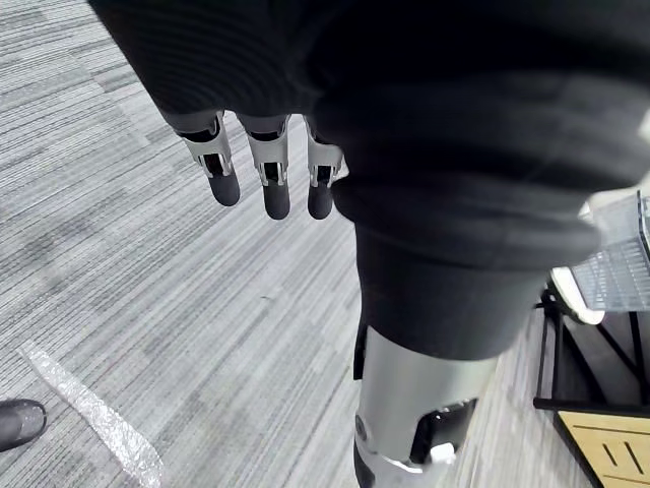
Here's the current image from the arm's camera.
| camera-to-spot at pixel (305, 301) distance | 77.1 centimetres |
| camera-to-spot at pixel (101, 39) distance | 64.7 centimetres |
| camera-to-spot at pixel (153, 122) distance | 66.3 centimetres |
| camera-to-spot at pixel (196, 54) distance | 6.7 centimetres |
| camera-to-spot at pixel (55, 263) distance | 50.6 centimetres |
